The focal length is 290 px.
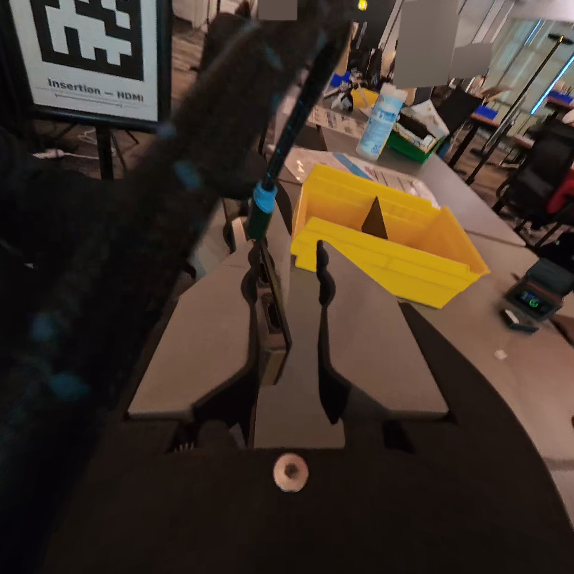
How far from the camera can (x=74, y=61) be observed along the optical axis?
478 mm

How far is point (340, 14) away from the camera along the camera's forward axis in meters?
0.075

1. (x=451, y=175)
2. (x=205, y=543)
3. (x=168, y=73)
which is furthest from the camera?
(x=451, y=175)

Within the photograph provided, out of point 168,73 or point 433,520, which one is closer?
point 433,520

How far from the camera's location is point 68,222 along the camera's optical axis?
0.352m

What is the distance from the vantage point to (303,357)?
14.42 inches

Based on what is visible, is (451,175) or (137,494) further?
(451,175)

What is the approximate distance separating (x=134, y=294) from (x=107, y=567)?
40mm

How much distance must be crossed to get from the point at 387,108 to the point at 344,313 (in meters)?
1.011

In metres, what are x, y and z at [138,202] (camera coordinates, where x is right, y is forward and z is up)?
(-0.027, 0.053, 0.016)

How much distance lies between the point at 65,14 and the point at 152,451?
2.221ft

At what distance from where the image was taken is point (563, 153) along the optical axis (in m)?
1.965

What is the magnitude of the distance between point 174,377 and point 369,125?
3.504 ft

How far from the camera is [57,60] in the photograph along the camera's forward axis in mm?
469

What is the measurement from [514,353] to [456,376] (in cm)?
53.6

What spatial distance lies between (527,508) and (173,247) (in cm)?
8.7

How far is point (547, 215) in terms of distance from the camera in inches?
86.36

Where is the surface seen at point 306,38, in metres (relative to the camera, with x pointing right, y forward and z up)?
(0.005, 0.075, 0.067)

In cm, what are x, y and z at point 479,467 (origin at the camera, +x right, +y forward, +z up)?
(3.5, 5.6, -3.3)

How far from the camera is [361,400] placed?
0.068 metres

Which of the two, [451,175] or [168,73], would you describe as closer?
[168,73]

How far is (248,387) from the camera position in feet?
0.239

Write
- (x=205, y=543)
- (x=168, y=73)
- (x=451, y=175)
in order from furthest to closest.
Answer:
(x=451, y=175), (x=168, y=73), (x=205, y=543)
